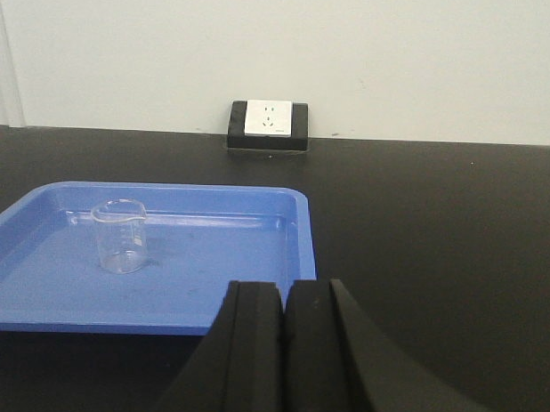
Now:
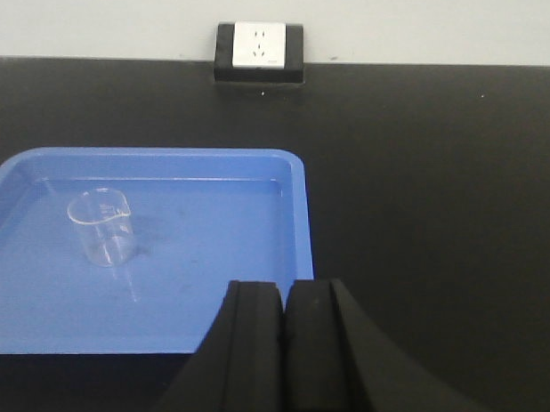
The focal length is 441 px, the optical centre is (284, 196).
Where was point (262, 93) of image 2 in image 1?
[270, 156]
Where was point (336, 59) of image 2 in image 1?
[337, 135]
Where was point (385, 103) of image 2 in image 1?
[382, 166]
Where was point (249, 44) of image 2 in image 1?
[259, 116]
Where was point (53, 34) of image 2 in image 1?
[87, 108]
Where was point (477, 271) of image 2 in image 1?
[473, 288]
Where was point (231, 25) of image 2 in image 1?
[244, 102]
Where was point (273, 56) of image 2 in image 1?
[281, 126]
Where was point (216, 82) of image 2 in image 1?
[229, 148]
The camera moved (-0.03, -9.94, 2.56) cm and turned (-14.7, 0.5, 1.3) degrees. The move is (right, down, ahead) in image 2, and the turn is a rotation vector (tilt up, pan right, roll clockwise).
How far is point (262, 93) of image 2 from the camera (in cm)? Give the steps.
Match in image 1: (270, 156)
Lens distortion: small
With the camera's turn undone = (270, 156) rotated by (14.7, -0.5, -1.3) degrees = (263, 37)
Disparity in y = 37 − 93 = -56 px
Pixels from centre = 37 − 196 = -159 px
Depth = (focal length × move down − pixels from centre × move ahead) / disparity = (441 × (-9.94) − (-159) × 2.56) / (-56) = (-4383.54 − (-407.04)) / (-56) = -3976.5 / (-56) = 71.0 cm
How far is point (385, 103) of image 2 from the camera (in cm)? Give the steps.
Match in image 1: (382, 166)
Lens distortion: small
With the camera's turn undone = (382, 166) rotated by (14.7, -0.5, -1.3) degrees = (381, 45)
Disparity in y = 45 − 103 = -58 px
Pixels from centre = 45 − 196 = -151 px
Depth = (focal length × move down − pixels from centre × move ahead) / disparity = (441 × (-9.94) − (-151) × 2.56) / (-58) = (-4383.54 − (-386.56)) / (-58) = -3996.98 / (-58) = 68.9 cm
